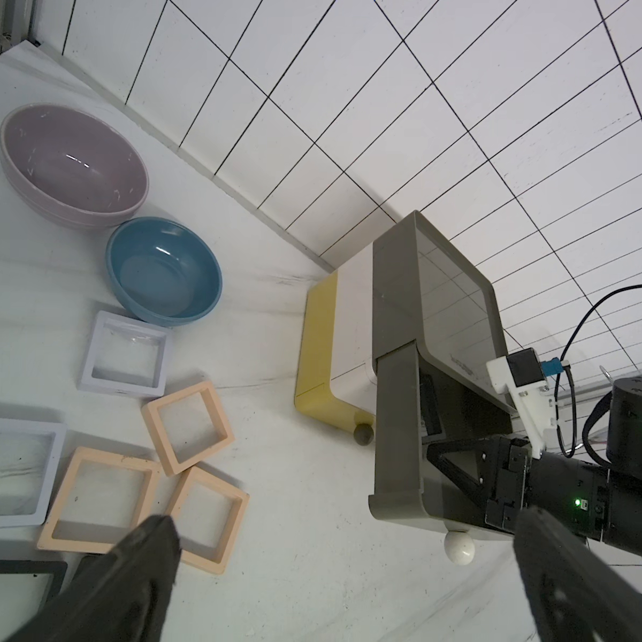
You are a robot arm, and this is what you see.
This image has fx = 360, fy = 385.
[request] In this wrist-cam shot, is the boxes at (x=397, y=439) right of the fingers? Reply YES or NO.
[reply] YES
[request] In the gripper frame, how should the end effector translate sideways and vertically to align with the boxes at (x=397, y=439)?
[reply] right by 57 millimeters and down by 145 millimeters
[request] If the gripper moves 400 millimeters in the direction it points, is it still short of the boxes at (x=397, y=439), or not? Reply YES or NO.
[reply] NO
